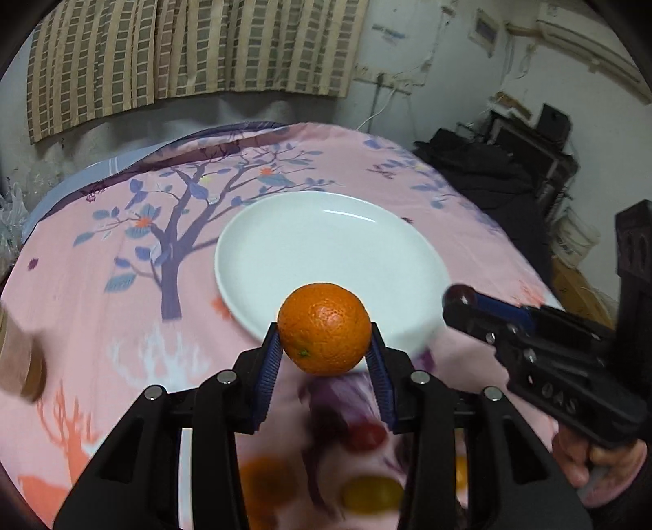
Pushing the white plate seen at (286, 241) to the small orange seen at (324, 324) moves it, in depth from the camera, closer
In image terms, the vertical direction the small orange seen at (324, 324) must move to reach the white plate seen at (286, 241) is up.
